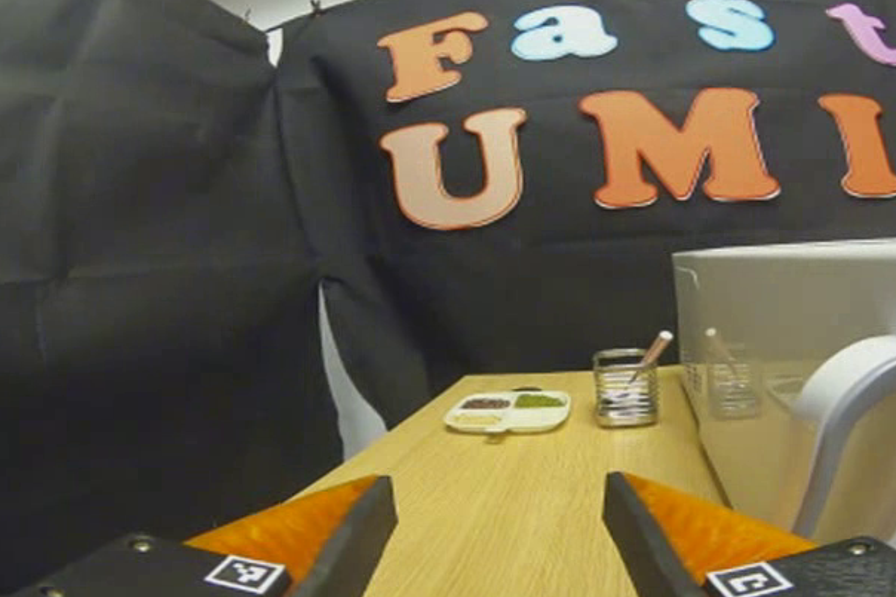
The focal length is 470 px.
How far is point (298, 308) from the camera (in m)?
1.061
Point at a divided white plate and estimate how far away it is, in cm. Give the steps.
Location: (509, 410)
Opposite edges: (448, 411), (570, 411)
Size in pixels = 570 - 448 = 122 px
Actual size ≈ 16.9 cm
Depth = focal length · actual size / size in pixels = 470 · 16.9 / 122 = 65.1 cm
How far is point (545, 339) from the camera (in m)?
0.989
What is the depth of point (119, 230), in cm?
64.5
